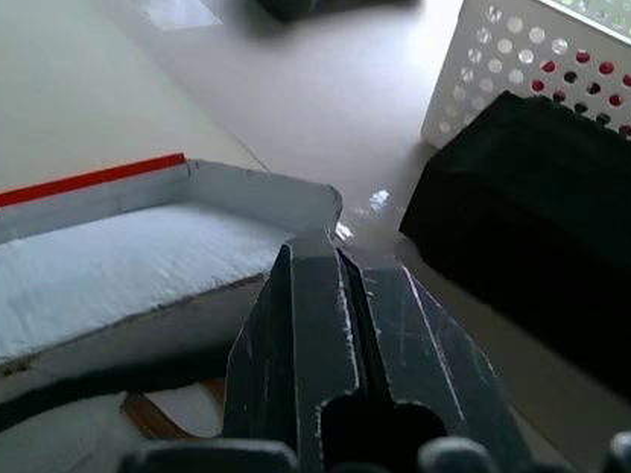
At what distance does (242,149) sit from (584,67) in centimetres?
20.1

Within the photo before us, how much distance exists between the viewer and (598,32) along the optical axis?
0.32 m

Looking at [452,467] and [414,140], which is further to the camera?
[414,140]

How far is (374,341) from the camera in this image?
70 mm

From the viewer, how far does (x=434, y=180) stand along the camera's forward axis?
314 mm

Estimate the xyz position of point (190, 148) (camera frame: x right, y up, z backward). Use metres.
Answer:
(-0.077, 0.054, -0.366)

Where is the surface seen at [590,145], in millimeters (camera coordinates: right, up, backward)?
(146, 49, -323)

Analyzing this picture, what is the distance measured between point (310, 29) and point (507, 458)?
0.49 meters

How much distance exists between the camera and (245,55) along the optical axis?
45.4 cm

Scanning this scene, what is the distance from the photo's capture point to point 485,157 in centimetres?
30.6

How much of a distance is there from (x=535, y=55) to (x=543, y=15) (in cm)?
2.1

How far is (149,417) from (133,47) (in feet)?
1.11

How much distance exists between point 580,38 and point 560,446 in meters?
0.21

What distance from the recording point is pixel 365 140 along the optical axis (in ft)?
1.35

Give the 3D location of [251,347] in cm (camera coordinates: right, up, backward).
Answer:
(-0.8, -1.4, -7.5)

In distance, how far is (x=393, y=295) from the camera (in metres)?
0.08

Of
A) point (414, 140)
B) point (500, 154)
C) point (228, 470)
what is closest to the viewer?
point (228, 470)

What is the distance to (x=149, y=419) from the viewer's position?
16.2 centimetres

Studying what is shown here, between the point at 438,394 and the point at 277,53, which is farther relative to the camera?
the point at 277,53

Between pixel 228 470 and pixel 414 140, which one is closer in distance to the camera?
pixel 228 470

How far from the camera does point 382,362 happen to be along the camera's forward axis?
0.221ft

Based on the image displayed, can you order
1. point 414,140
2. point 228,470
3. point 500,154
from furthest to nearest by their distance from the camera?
point 414,140, point 500,154, point 228,470
